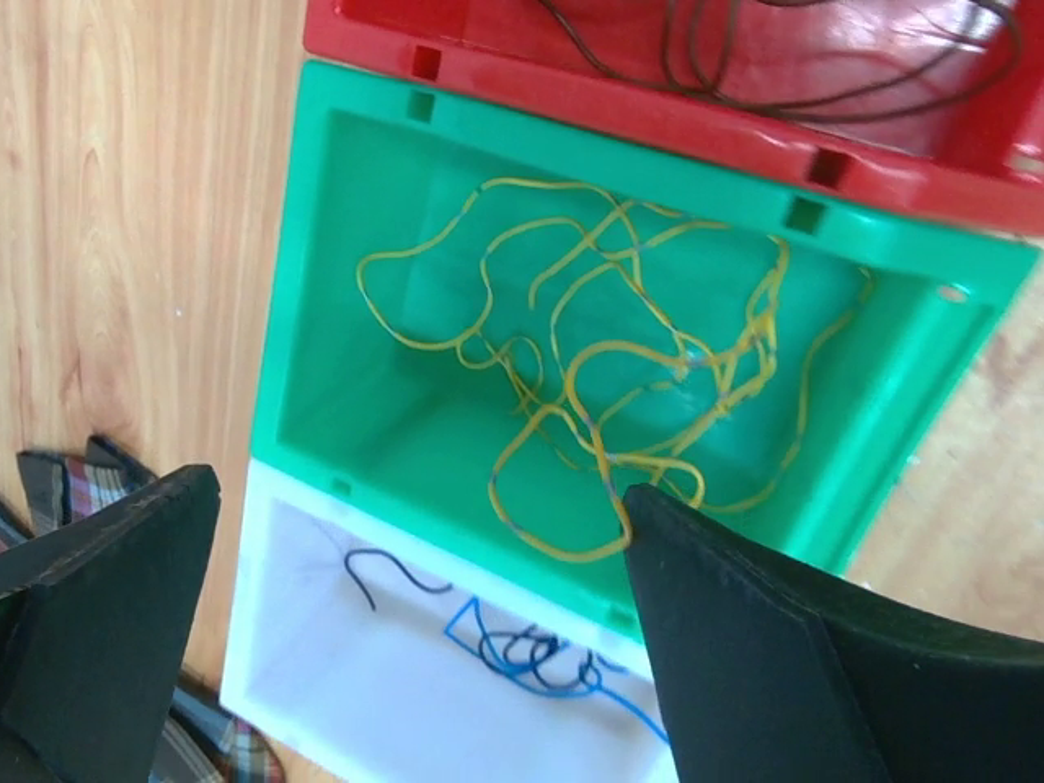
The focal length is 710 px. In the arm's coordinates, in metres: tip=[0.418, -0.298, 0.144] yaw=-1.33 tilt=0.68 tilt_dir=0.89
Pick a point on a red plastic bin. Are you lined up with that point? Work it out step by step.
Red plastic bin: pixel (928, 178)
Going straight down, the gripper lands at: (569, 350)
Error right in the image ≈ 0.084 m
Error up in the image ≈ 0.064 m
Image right, in the arm's axes = (cos(yaw), sin(yaw)) = (cos(-1.33), sin(-1.33)) = (0.238, -0.971)
Image up, in the arm's axes = (-sin(yaw), cos(yaw)) = (0.971, 0.238)
Move = error right * image right + error up * image up = 0.084 * (0.238, -0.971) + 0.064 * (0.971, 0.238) = (0.082, -0.066) m
New position = tip + move = (0.418, -0.298) + (0.082, -0.066) = (0.500, -0.364) m
Length of the move = sqrt(0.082^2 + (-0.066)^2) = 0.105 m
Lined up (within 0.02 m)? 0.105 >= 0.02, so no
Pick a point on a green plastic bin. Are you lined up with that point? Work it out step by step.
Green plastic bin: pixel (385, 424)
Going straight down, the gripper lands at: (569, 350)
Error right in the image ≈ -0.051 m
Error up in the image ≈ -0.023 m
Image right, in the arm's axes = (cos(yaw), sin(yaw)) = (cos(-1.33), sin(-1.33)) = (0.238, -0.971)
Image up, in the arm's axes = (-sin(yaw), cos(yaw)) = (0.971, 0.238)
Move = error right * image right + error up * image up = -0.051 * (0.238, -0.971) + (-0.023) * (0.971, 0.238) = (-0.034, 0.044) m
New position = tip + move = (0.418, -0.298) + (-0.034, 0.044) = (0.384, -0.254) m
Length of the move = sqrt((-0.034)^2 + 0.044^2) = 0.056 m
Lined up (within 0.02 m)? 0.056 >= 0.02, so no
